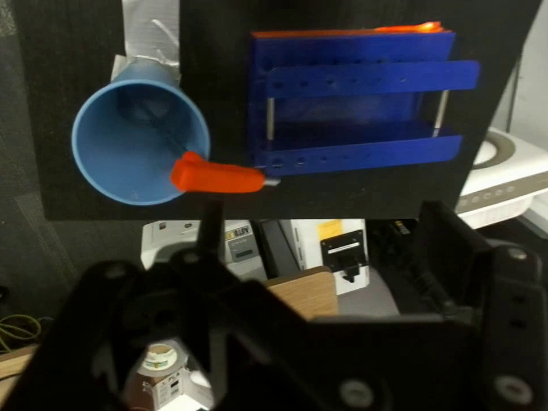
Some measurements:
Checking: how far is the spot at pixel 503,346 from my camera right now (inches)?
3.1

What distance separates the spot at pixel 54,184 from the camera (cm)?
40.6

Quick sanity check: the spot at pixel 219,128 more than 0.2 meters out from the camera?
Yep.

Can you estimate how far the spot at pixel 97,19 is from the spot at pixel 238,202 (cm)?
22.6

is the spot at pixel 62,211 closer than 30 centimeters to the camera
Nope.

